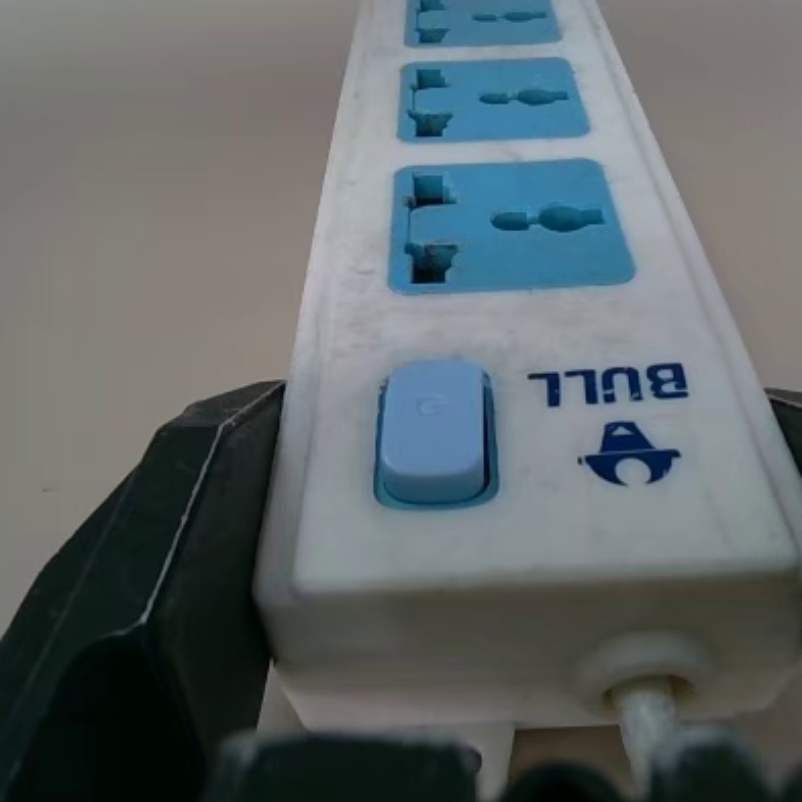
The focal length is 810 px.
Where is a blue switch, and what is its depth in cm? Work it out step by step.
Position in the image: (433, 433)
Opposite edges: (378, 433), (490, 433)
Size in pixels = 490 − 378 = 112 px
True size ≈ 1.1 cm
Depth = focal length × true size ÷ size in pixels = 810 × 1.1 ÷ 112 = 8.0 cm
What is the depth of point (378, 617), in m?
0.07
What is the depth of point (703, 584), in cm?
7.1
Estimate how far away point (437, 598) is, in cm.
7.1
